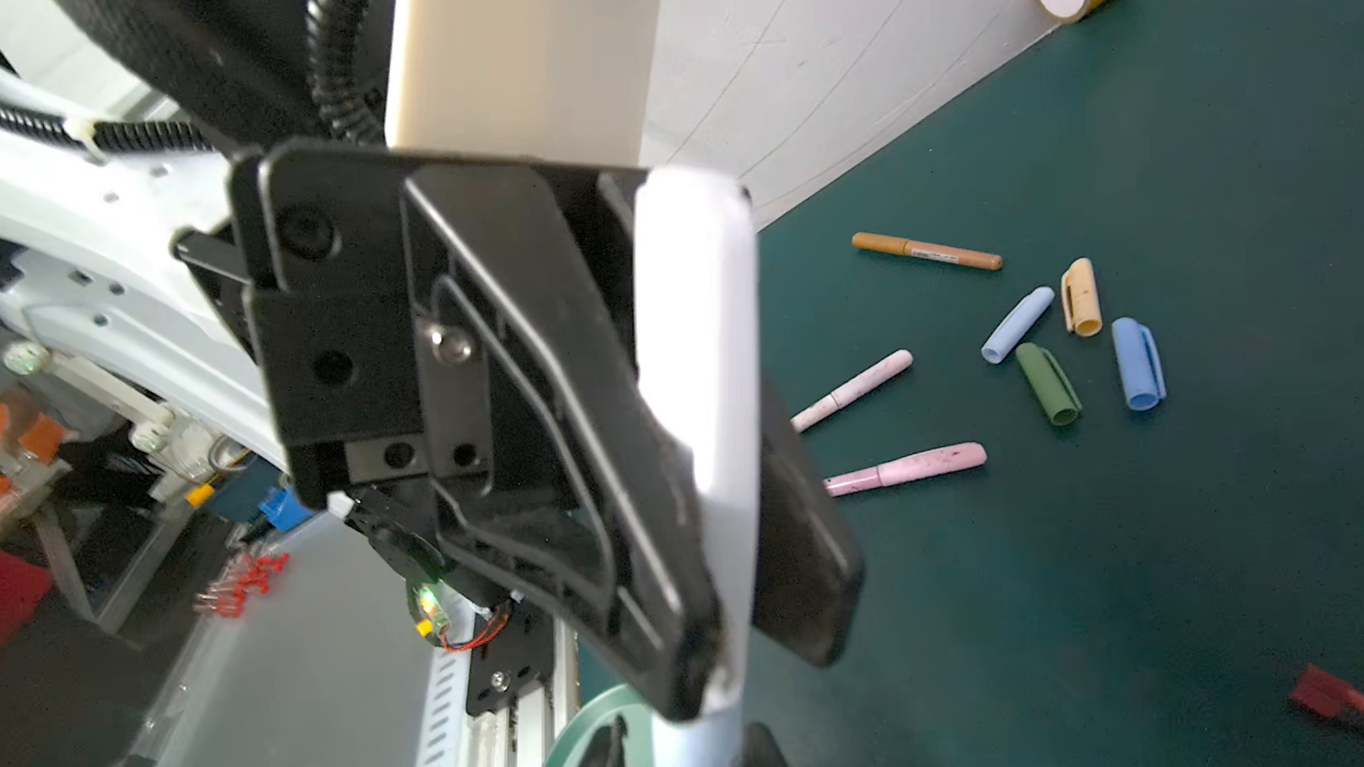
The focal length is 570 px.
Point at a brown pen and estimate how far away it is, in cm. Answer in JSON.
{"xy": [891, 245], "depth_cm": 47.9}
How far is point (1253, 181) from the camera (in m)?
0.351
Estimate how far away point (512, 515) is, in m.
0.102
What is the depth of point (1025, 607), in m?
0.270
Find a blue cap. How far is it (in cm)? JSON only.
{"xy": [1133, 340], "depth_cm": 31.3}
